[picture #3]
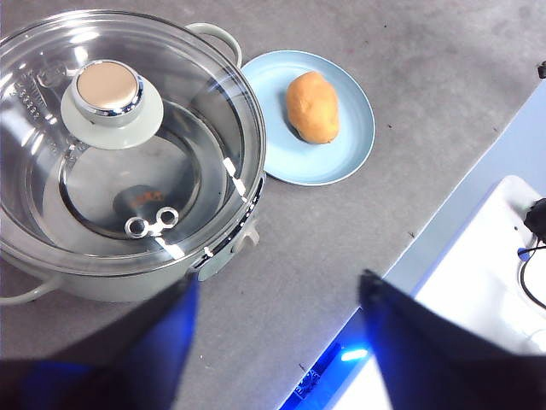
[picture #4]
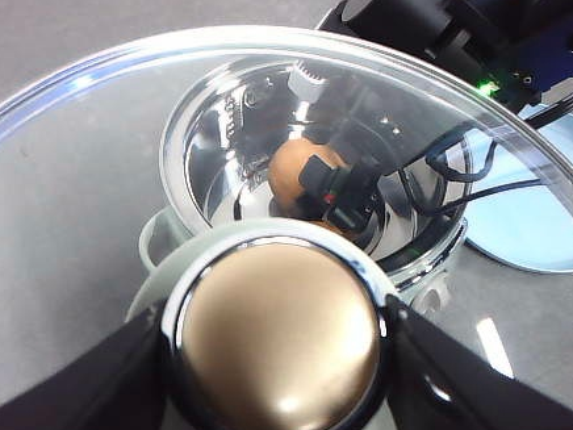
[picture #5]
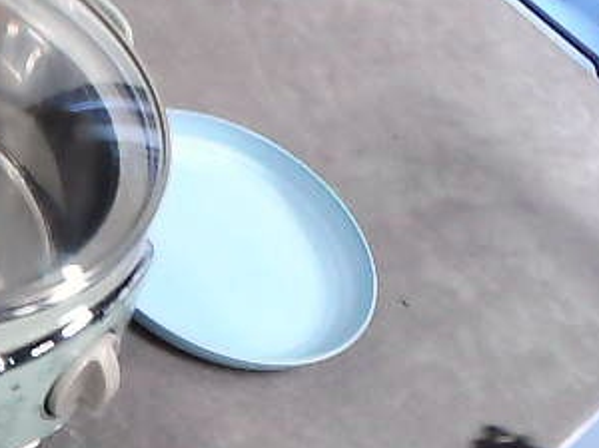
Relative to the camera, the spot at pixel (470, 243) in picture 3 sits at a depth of 0.517 meters.
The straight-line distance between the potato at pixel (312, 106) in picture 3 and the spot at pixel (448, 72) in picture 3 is 0.290 meters.
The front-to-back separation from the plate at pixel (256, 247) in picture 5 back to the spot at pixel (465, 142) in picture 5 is 0.227 meters.
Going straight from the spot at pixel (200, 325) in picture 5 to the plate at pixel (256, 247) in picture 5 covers 0.089 meters.
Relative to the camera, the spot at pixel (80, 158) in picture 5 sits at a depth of 0.413 meters.
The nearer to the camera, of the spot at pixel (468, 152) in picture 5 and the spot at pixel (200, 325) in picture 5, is the spot at pixel (200, 325) in picture 5.
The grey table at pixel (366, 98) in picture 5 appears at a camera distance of 0.772 meters.
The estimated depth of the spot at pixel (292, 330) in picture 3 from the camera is 0.430 meters.
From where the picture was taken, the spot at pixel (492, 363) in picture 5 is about 0.606 meters away.
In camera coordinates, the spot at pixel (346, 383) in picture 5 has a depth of 0.530 meters.
